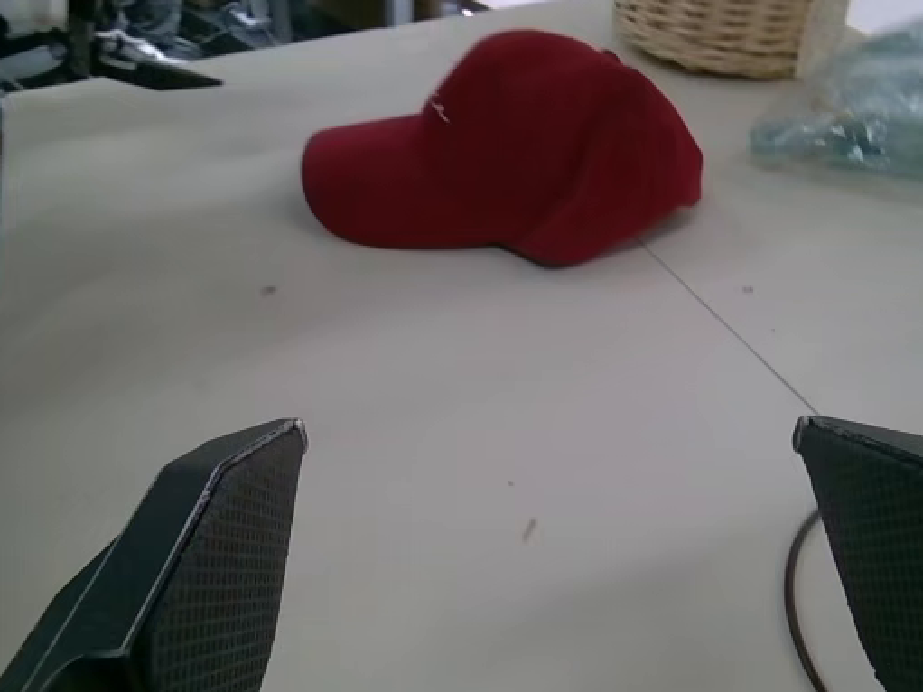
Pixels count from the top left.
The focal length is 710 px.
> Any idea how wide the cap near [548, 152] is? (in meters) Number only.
0.138
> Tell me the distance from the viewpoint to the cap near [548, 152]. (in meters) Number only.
0.432
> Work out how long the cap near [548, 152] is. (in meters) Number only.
0.201
